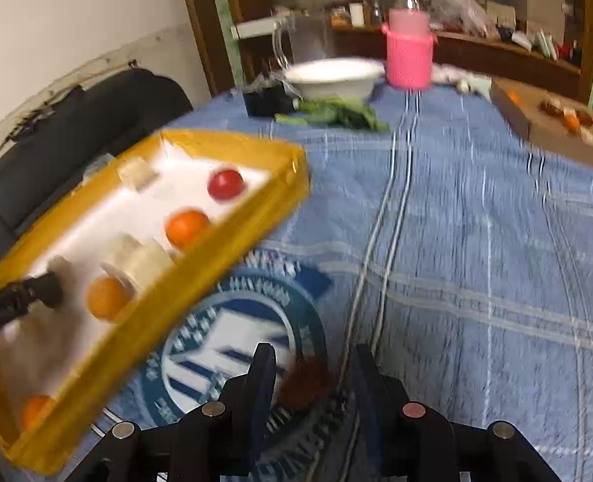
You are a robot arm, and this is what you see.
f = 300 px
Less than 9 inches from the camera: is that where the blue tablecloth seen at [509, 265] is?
Yes

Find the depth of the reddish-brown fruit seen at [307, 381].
6 inches

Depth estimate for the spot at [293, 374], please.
6 inches

